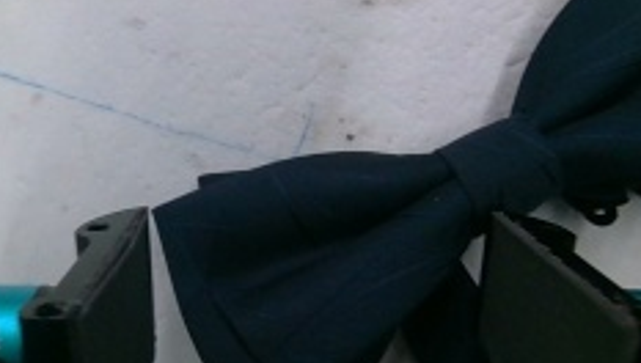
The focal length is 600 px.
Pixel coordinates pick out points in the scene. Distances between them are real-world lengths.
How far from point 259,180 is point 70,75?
0.200 ft

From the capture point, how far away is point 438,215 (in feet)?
0.310

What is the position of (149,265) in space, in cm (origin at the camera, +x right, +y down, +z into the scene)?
(-2.8, 1.4, 9.6)

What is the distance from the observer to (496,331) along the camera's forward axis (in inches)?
3.64

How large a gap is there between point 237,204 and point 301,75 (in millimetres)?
41

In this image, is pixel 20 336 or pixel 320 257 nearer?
pixel 20 336

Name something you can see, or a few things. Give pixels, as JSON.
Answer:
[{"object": "dark navy bow tie", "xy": [364, 237]}]

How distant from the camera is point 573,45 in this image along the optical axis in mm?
102

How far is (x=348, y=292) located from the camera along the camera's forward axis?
9.2cm

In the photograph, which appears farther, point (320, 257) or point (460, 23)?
point (460, 23)

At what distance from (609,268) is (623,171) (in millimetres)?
24

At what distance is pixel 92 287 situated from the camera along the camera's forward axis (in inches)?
2.76

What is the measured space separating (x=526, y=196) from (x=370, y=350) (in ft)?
0.113

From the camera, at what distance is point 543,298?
8.0 cm

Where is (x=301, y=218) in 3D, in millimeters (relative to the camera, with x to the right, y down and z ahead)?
(-3, 6, 96)

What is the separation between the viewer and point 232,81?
12.8cm

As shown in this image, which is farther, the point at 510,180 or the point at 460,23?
the point at 460,23

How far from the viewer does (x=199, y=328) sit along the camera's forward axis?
0.315 ft
